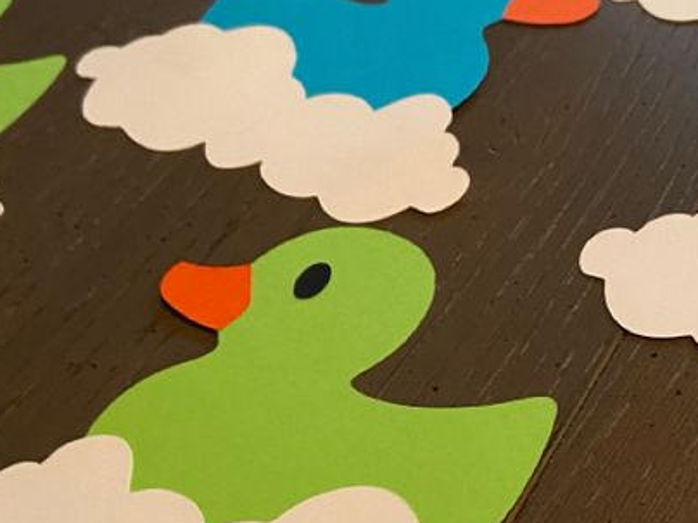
Measure the large blue duck @ (412,14) to the paper duck cutout @ (310,397), straight line. [cm] Format: JSON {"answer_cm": 13}
The paper duck cutout @ (310,397) — depth, in cm? Format: JSON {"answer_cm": 53}
I'm trying to figure out if pixel (609,485) or the paper craft shape @ (337,73) is closer to the camera. Which? Format: JSON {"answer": "pixel (609,485)"}
Give me the range from the camera to the large blue duck @ (412,14). [cm] Format: JSON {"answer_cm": 61}
How long would a straight line from the paper craft shape @ (337,73) to pixel (593,190) be, in cm? Format: JSON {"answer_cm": 8}
the depth at pixel (149,339), in cm? Format: JSON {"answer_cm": 55}
So how far away from us is pixel (593,190) in this picture, in cm? Format: JSON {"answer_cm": 56}
From the viewpoint of this shot, is pixel (614,199) under 20 cm away? Format: JSON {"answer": false}
